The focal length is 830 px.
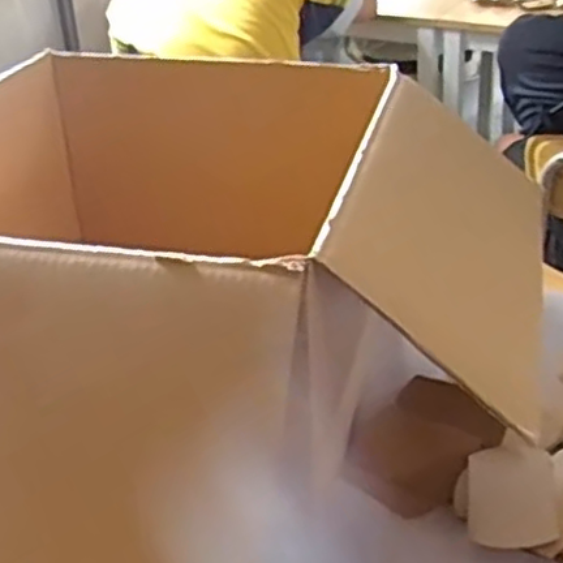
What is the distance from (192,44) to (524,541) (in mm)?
1420

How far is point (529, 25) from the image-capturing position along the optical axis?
1177 mm

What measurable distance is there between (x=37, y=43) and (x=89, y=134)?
1.288m

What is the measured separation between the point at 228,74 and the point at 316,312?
0.387m

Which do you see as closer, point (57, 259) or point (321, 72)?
point (57, 259)

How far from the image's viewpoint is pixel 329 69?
0.790 metres

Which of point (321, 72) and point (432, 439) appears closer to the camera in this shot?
point (432, 439)

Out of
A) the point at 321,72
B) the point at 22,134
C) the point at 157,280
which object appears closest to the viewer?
the point at 157,280

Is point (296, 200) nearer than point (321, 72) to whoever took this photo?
No

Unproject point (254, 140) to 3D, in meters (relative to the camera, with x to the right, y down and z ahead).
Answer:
(-0.027, -0.149, 0.872)

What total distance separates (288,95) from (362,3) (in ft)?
3.604

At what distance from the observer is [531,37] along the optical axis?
46.76 inches

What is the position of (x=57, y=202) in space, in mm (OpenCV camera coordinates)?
(-242, -88, 934)

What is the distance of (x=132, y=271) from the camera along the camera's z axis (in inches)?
19.47

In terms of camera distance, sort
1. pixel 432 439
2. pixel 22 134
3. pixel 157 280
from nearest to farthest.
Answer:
pixel 157 280
pixel 432 439
pixel 22 134

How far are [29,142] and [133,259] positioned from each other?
1.487 ft

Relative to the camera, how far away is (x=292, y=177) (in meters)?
0.893

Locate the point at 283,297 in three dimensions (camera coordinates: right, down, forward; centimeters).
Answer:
(0.2, 0.8, 47.3)

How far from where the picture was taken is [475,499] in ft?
1.947

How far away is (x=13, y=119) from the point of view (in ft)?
2.868

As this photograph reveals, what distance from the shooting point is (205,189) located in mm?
925

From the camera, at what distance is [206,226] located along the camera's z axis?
0.954m

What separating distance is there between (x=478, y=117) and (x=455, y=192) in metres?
1.800
